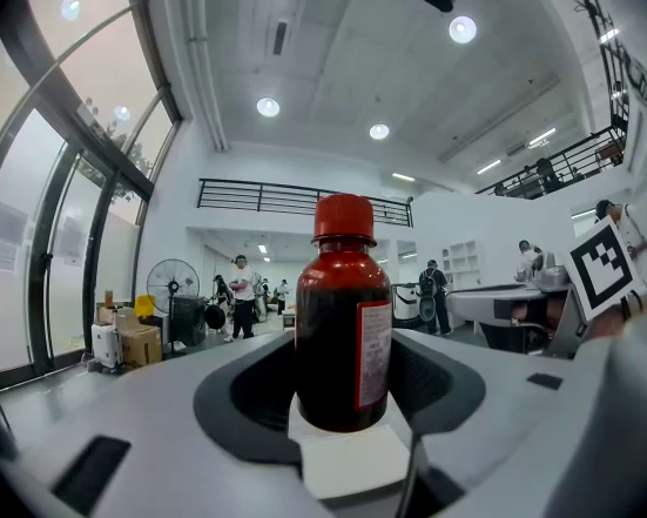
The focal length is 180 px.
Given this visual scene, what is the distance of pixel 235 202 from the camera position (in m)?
4.019

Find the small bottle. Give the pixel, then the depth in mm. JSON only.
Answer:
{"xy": [341, 321], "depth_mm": 79}

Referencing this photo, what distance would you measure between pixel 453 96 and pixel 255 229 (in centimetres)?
604.4

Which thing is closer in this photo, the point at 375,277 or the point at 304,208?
the point at 375,277

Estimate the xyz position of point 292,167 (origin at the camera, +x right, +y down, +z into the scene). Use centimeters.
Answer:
(-88.1, -252.1, 452.1)

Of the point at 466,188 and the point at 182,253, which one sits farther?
the point at 466,188

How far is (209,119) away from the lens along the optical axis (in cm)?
300.7

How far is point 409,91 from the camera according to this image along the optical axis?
2885 mm

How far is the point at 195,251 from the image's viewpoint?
13.064 ft

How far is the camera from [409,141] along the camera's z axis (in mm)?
4433

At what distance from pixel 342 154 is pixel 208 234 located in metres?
4.423

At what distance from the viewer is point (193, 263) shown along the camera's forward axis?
388.6cm

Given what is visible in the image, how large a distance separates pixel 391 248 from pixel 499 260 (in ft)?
9.171

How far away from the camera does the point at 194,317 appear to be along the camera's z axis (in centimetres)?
277.4

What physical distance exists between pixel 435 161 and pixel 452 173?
88.3cm

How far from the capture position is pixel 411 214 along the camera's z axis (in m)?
5.161

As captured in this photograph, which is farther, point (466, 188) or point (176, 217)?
point (466, 188)

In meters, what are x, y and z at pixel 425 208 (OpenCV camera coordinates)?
(2.961, -1.447, 4.520)
